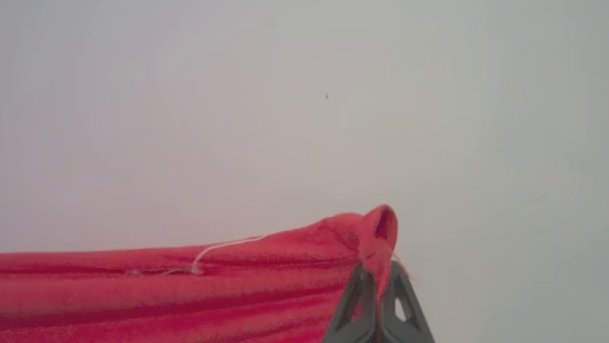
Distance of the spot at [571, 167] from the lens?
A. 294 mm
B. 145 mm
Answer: A
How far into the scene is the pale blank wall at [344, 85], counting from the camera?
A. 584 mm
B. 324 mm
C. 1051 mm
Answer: B
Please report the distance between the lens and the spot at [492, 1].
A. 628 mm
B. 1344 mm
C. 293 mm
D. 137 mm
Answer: C
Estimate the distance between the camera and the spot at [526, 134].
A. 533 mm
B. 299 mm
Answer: B
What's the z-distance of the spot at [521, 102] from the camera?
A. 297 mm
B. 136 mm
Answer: A
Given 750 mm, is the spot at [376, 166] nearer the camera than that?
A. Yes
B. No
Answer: A
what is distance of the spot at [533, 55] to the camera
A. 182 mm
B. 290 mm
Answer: B
